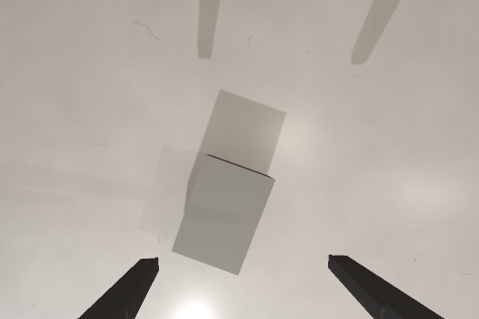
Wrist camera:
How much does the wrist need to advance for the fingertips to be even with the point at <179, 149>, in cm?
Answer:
Roughly 7.9 cm.
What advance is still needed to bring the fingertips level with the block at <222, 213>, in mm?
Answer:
Roughly 44 mm.
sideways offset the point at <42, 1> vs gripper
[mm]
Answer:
Left 150 mm.
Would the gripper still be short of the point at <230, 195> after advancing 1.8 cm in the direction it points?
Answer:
Yes.
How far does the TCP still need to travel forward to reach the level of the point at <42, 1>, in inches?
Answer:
Roughly 3.4 in.
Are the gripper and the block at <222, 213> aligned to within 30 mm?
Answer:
Yes.
